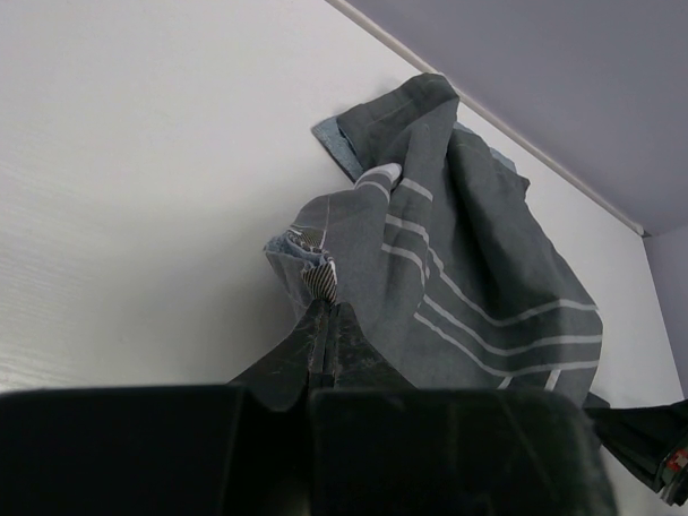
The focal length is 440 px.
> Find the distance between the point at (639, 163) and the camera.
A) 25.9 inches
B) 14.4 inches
A
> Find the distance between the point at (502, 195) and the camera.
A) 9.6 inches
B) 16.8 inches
B
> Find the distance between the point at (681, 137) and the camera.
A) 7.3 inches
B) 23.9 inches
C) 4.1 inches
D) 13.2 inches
B
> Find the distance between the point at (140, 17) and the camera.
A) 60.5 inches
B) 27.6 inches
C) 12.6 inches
C
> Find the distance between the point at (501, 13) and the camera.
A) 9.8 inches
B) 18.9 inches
B
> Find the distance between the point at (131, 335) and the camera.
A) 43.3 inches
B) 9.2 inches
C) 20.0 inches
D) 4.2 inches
B
